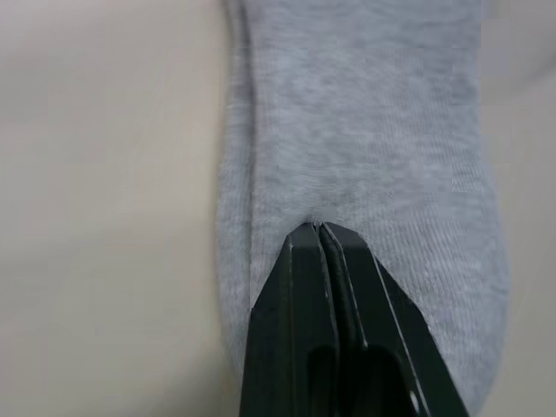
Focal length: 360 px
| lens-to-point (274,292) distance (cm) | 6.7 |
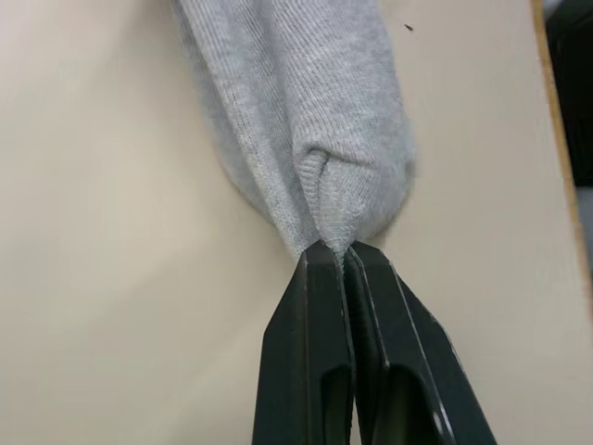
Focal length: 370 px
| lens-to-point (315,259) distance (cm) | 7.7 |
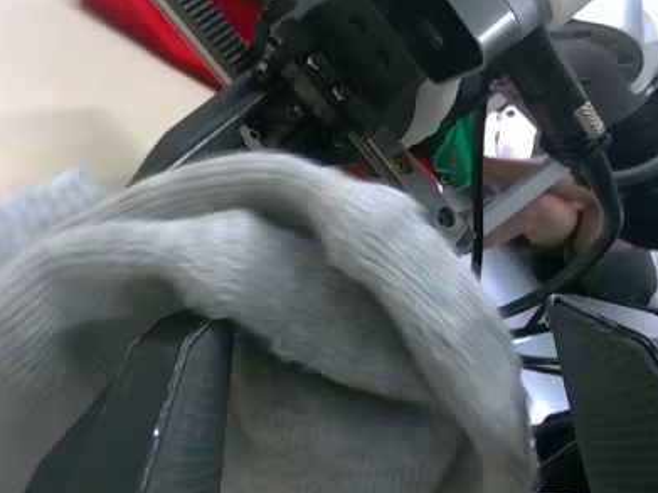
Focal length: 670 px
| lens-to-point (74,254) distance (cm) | 8.9 |
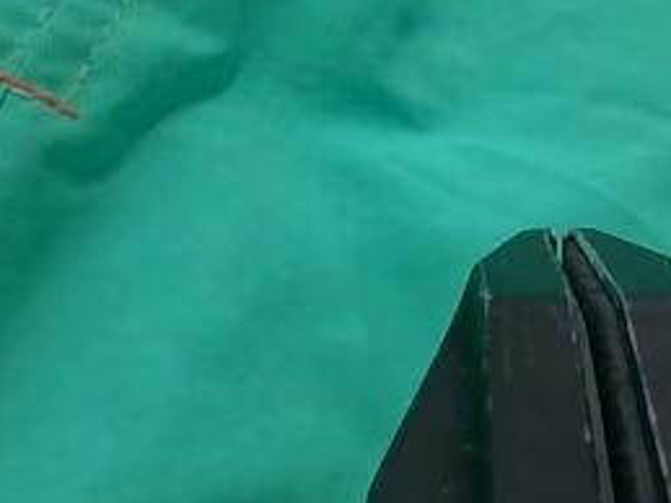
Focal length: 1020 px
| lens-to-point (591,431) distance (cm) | 6.5 |
